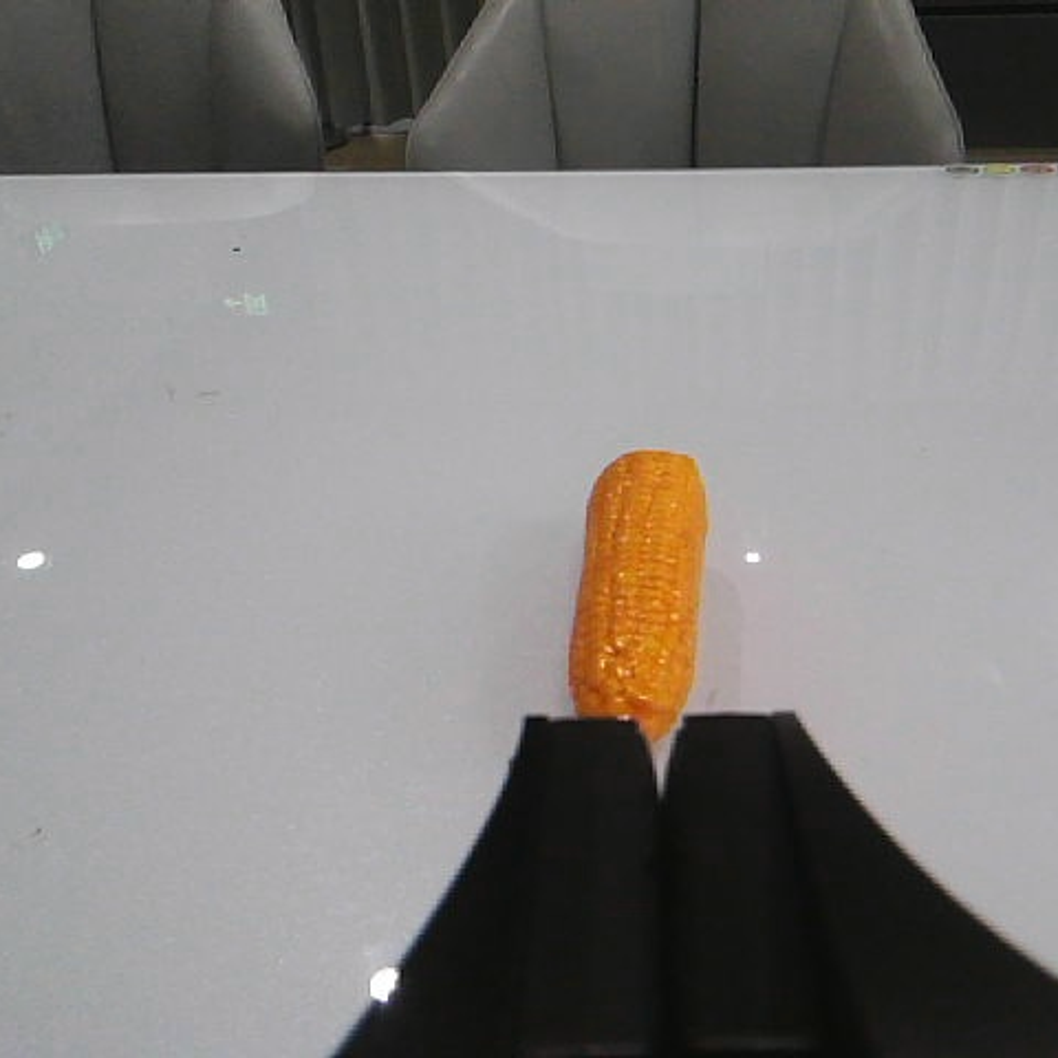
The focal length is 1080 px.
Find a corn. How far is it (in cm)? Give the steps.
Pixel: (644, 527)
Edges: (579, 587), (698, 598)
Span in pixels = √((698 − 579)² + (598 − 587)²) = 120 px
Actual span ≈ 3.8 cm
Distance from the camera = focal length × actual span ÷ span in pixels = 1080 × 3.8 ÷ 120 = 34.2 cm
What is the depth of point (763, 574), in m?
0.407
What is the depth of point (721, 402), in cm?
52.8
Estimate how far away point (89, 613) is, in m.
0.395
